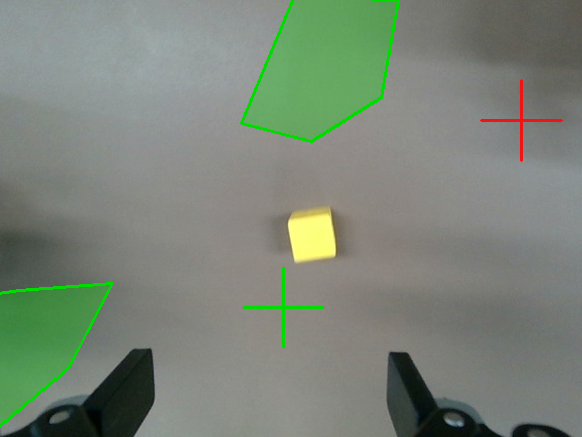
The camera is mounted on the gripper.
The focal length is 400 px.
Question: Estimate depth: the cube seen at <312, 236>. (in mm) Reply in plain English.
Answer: Relative to the camera, the cube seen at <312, 236> sits at a depth of 454 mm.

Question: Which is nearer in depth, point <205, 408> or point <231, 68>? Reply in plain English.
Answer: Between point <205, 408> and point <231, 68>, the one that comes first in depth is point <231, 68>.

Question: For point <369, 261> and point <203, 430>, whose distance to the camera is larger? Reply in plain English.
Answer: Between point <369, 261> and point <203, 430>, the more distant from the lens is point <203, 430>.

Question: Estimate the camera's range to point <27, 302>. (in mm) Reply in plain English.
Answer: The camera's distance to point <27, 302> comes out to 574 mm.

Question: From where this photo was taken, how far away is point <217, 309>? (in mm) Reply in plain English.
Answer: From the viewpoint of this photo, point <217, 309> is 545 mm away.

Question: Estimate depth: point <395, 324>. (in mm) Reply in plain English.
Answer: Looking through the camera, point <395, 324> is about 522 mm away.

